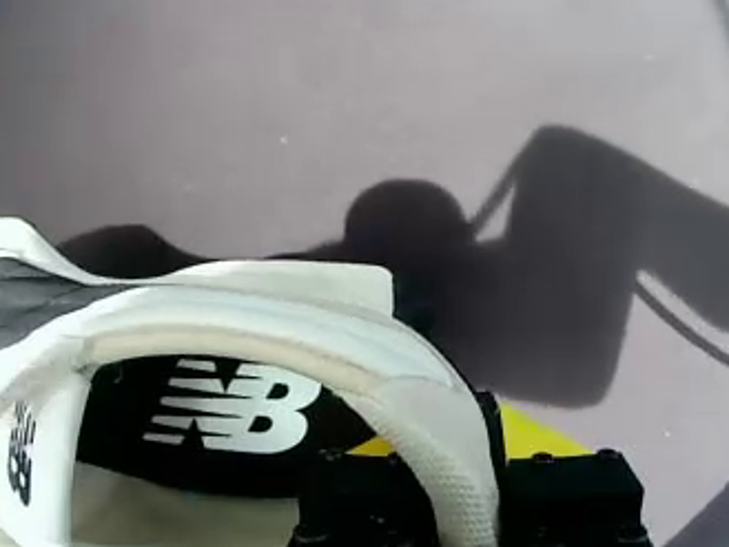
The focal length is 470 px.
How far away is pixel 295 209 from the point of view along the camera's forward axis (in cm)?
26.2

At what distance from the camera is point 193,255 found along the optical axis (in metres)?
0.258

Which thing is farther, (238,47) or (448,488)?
(238,47)

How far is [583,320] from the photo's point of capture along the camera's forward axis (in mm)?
267

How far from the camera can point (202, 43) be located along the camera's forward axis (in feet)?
0.869

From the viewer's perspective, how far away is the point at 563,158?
273mm

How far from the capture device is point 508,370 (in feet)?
0.863

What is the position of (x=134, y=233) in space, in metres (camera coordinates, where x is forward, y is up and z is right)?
(0.257, 0.021, -0.141)

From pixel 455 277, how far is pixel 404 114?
103 mm

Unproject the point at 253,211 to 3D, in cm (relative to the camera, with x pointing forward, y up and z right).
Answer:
(26.1, 3.4, -6.4)

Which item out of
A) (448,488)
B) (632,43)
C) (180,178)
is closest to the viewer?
(448,488)

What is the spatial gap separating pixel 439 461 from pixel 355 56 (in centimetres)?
25.6

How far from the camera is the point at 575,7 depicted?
0.280 m

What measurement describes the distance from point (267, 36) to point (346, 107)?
74mm

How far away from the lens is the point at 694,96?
28.2 cm

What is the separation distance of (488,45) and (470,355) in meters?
0.200

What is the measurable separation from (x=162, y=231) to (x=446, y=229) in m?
0.168

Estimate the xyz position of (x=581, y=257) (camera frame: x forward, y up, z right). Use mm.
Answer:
(270, 9, 135)

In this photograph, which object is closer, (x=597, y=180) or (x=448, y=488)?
(x=448, y=488)

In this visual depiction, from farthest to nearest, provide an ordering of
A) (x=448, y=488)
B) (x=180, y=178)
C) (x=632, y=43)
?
1. (x=632, y=43)
2. (x=180, y=178)
3. (x=448, y=488)

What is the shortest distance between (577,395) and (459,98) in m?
0.202

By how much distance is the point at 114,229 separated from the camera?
10.09 inches

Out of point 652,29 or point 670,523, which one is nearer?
point 670,523
